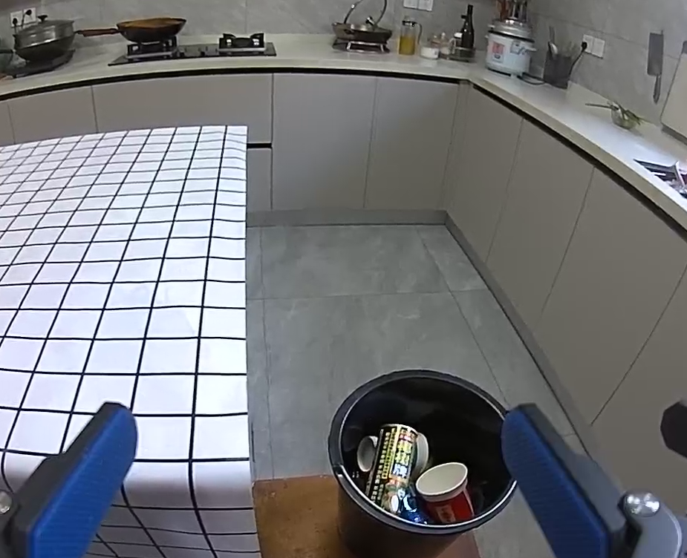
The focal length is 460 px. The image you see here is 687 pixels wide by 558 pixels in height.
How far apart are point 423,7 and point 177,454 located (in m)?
2.471

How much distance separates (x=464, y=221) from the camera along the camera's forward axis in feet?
6.667

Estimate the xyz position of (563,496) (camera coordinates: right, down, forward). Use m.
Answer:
(0.047, 0.046, 0.080)

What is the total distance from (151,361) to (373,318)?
140.8cm

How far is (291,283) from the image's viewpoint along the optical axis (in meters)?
1.823

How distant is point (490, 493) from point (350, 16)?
2.252 meters

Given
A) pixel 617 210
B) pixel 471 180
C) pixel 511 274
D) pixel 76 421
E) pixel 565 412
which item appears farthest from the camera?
pixel 471 180

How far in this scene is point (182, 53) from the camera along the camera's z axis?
5.559 feet

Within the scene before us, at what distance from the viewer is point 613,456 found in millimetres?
1099

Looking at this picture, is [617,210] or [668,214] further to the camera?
[617,210]

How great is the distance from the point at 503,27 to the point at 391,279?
1315 millimetres

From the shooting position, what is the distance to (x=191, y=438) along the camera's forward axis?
27.0 cm

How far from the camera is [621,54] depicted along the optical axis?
60.04 inches

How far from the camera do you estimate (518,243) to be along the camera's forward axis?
1620mm

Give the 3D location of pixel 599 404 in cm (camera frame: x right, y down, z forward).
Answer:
(78.3, 37.8, 118.6)

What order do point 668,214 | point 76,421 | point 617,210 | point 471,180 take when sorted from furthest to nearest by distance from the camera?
point 471,180
point 617,210
point 668,214
point 76,421

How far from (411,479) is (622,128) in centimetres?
149.8

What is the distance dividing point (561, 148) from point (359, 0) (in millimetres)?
1395

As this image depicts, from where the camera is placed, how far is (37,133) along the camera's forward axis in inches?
63.03

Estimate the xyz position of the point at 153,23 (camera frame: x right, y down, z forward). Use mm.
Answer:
(-831, -1150, 1667)

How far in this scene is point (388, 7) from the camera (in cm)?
207.7

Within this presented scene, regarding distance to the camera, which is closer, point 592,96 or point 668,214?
point 668,214

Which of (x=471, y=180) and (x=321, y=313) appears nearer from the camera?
(x=321, y=313)
